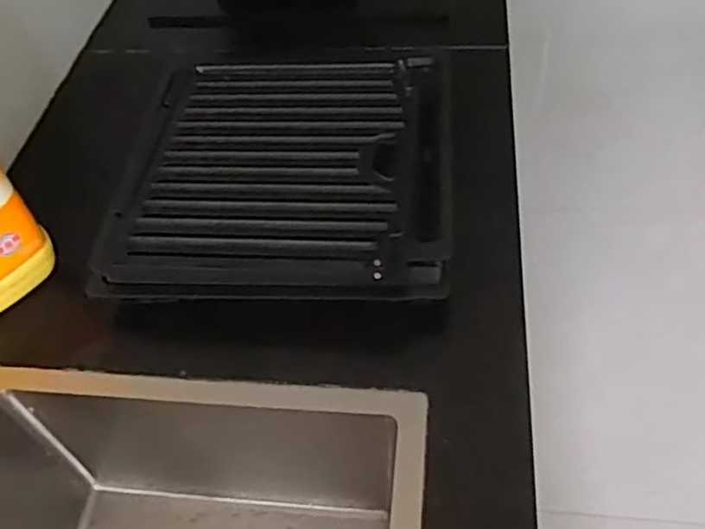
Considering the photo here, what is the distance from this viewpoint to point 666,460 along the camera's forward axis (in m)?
1.313

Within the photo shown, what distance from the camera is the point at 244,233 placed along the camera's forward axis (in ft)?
2.023

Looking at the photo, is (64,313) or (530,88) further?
(530,88)

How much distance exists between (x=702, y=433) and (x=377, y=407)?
103.3 centimetres

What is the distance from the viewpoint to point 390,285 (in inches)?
22.65

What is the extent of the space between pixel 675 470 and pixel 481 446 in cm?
99.0

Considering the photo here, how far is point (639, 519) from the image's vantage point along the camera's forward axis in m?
1.291

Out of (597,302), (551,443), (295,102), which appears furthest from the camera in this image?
(597,302)

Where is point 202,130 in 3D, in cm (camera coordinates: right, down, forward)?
(-15.7, -14.1, 69.7)

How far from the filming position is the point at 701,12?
6.833 feet

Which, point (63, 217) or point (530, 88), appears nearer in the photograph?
point (63, 217)

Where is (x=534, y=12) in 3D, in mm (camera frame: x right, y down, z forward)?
(676, -936, 2465)

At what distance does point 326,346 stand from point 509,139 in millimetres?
297

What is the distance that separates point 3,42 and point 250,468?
545 mm

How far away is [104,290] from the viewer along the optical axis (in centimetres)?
61.4

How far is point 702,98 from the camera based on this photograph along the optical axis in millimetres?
2160

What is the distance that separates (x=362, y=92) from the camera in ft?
2.378

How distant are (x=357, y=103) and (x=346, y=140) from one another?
0.067 m

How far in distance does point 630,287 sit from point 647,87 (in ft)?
3.270

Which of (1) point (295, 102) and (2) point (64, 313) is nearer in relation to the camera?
(2) point (64, 313)

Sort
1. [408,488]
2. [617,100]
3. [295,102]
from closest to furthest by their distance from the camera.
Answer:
[408,488]
[295,102]
[617,100]

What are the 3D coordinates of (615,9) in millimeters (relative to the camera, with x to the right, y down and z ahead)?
(901, -874, 2272)

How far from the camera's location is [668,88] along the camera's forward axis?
223.7 cm
